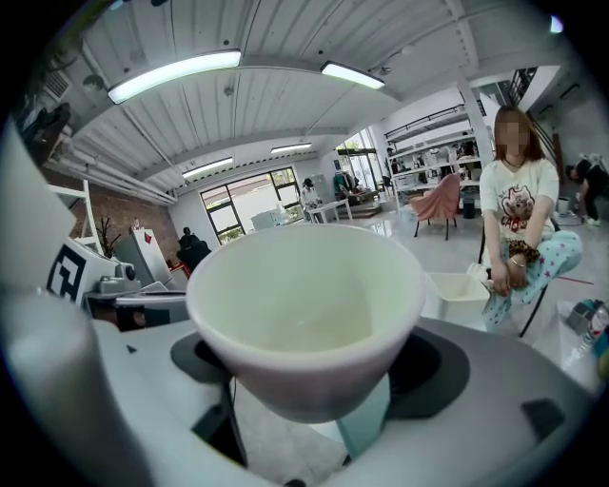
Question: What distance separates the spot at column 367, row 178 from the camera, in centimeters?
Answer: 526.7 cm

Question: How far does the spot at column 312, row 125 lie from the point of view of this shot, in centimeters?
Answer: 308.1 cm

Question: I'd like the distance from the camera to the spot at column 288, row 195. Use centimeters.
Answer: 504.7 cm

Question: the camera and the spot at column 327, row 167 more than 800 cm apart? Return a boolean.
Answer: false

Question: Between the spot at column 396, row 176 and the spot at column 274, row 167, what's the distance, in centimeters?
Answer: 383.8 cm

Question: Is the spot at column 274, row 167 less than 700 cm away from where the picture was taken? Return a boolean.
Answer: true

